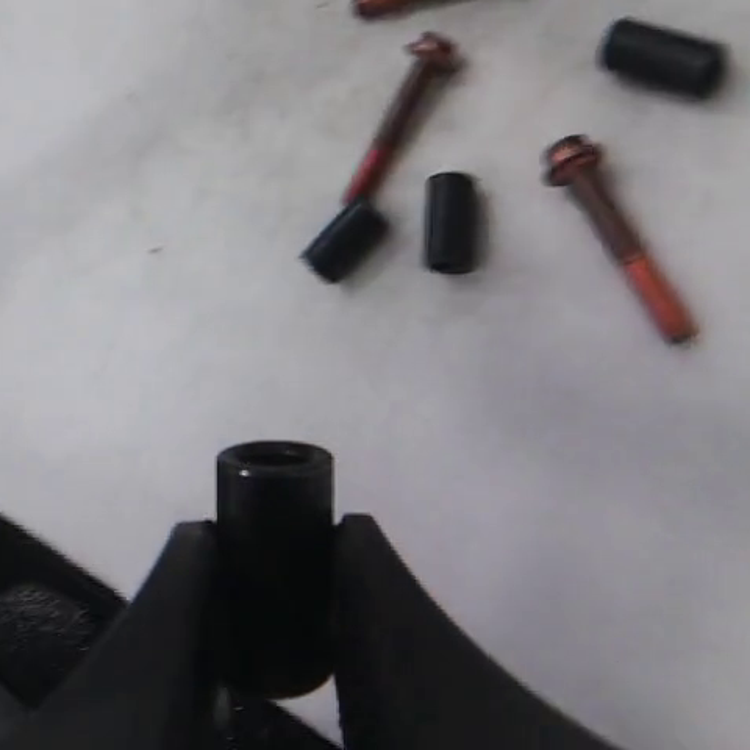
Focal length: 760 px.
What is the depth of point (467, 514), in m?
0.258
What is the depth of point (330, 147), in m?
0.320
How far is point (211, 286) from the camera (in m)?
0.343
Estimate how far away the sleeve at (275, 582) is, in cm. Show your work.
Real size ≈ 3.6 cm
Edge pixels: (275, 441), (275, 699)
Size in pixels = 699 - 441 = 258 px
Distance from the camera = focal length * real size / size in pixels = 760 * 3.6 / 258 = 10.6 cm
